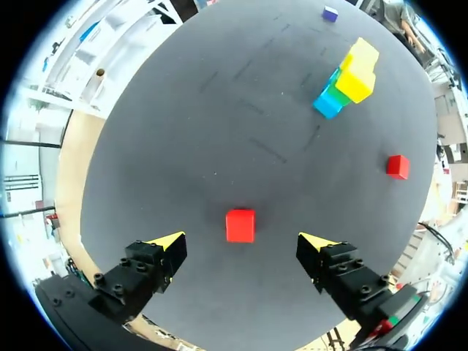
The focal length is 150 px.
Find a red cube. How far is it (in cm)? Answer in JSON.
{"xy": [240, 224], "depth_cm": 15.8}
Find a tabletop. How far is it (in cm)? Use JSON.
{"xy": [219, 131], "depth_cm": 18.7}
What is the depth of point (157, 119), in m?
0.197
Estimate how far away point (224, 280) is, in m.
0.192
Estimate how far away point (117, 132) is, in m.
0.208
